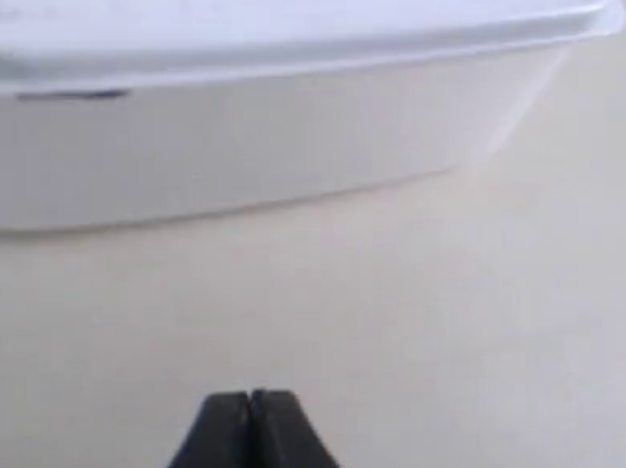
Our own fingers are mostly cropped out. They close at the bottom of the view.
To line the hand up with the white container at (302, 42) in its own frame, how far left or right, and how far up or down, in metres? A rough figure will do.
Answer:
Move the gripper 0.01m to the right and 0.05m up.
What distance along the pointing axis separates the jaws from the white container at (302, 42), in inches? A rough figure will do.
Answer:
About 3in, forward only.
